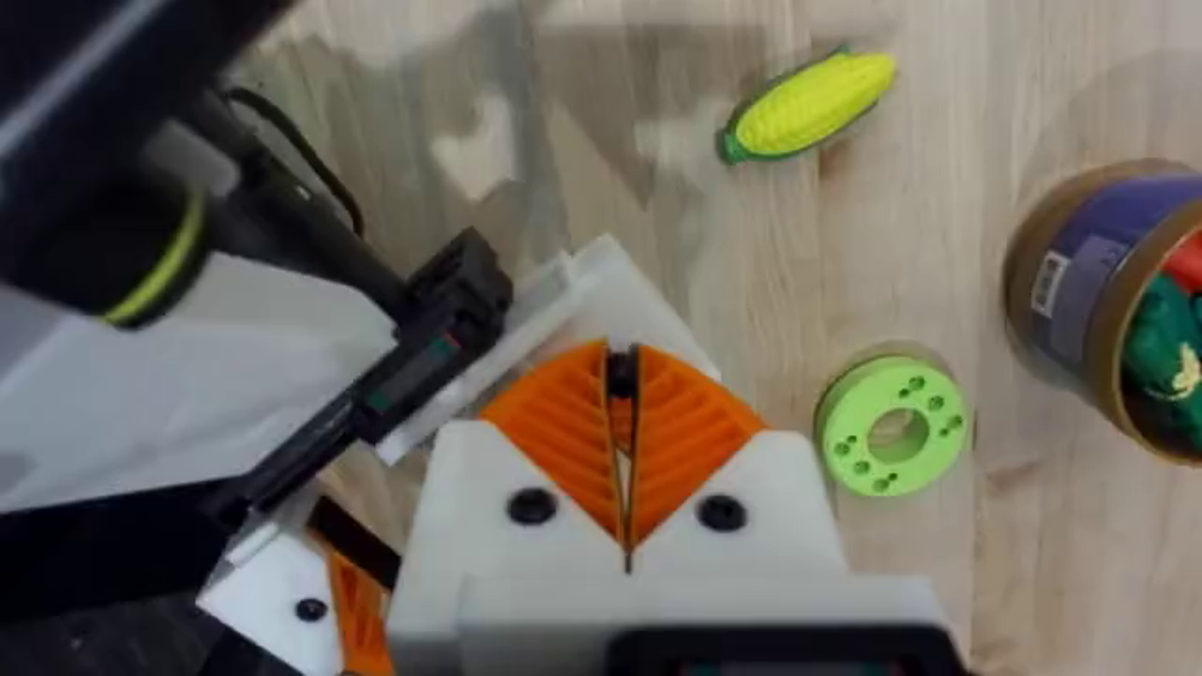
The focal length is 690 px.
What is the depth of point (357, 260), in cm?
19.0
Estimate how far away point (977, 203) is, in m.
0.381
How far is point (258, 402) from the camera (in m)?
0.154
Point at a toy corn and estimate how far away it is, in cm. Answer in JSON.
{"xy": [806, 104], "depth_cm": 32.5}
